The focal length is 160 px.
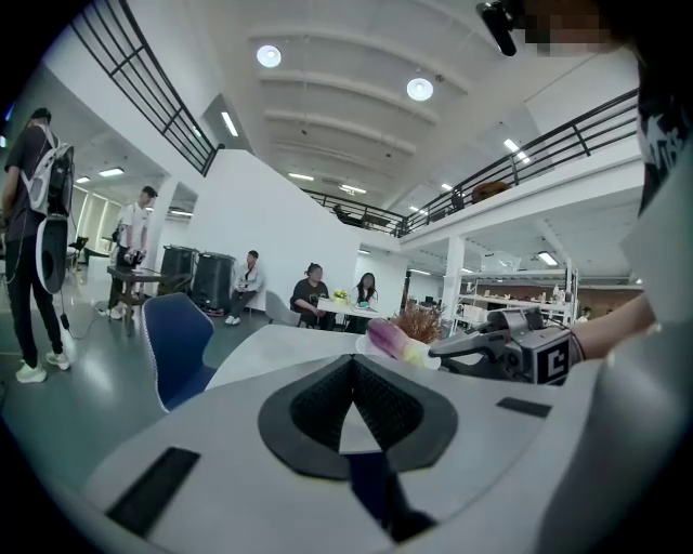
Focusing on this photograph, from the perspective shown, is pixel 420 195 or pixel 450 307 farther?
pixel 420 195

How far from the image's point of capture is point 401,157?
17.972ft

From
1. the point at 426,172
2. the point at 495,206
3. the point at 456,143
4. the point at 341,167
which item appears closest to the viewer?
the point at 495,206

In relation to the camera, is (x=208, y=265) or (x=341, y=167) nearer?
(x=208, y=265)

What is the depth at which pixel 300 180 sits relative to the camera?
24.161ft

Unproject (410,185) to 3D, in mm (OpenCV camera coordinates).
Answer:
(2359, -3467, 5535)

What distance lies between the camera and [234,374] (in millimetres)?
339

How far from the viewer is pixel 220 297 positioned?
2432 millimetres

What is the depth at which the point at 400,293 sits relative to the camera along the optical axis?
22.132 feet

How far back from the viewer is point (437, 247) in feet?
14.369

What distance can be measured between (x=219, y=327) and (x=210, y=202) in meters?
2.842

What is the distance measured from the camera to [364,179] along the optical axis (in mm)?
7345

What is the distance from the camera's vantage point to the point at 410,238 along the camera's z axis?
476.4 centimetres

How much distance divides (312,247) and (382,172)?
18.572 feet

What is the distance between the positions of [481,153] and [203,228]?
7.801 metres

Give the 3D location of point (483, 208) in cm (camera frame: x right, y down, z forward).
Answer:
(233.0, -118.6, 224.2)

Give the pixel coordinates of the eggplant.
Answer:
(388, 337)

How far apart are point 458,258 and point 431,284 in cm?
530.4
